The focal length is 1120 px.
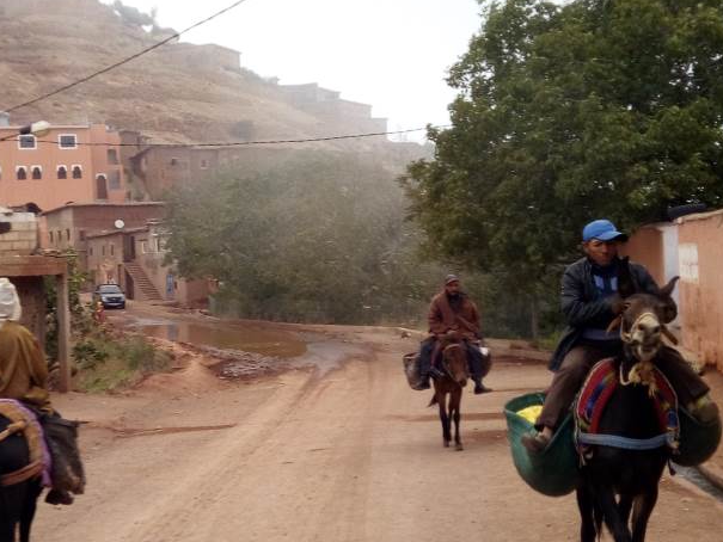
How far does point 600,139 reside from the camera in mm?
25279

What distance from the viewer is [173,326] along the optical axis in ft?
155

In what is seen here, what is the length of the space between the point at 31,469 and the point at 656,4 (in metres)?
22.9

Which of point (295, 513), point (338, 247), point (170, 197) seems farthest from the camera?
point (170, 197)

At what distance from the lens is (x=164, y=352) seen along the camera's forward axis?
31.4m

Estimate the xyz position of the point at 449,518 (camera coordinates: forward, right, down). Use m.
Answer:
(9.26, 0.73, 2.06)

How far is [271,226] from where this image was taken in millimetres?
56215

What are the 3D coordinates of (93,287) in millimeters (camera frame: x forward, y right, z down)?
(61163, -14686, 892)

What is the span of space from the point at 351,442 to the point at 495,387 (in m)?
7.68

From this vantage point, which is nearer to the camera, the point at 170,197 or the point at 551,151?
the point at 551,151

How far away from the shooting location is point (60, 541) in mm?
9494

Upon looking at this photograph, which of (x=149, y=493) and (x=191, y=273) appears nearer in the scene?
(x=149, y=493)

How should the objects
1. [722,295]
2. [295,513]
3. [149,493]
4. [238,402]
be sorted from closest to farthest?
[295,513], [149,493], [722,295], [238,402]

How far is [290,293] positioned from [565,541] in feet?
154

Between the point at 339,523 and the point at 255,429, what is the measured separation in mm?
8218

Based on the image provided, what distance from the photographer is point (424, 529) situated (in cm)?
885

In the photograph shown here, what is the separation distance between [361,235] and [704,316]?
3645 centimetres

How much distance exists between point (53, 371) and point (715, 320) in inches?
574

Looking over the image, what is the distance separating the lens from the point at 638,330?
5.74m

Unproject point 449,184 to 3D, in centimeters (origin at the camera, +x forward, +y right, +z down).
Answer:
(3046, 238, -233)

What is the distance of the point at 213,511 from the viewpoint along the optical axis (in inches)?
402

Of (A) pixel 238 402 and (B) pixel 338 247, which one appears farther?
(B) pixel 338 247

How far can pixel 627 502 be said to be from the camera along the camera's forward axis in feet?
20.5
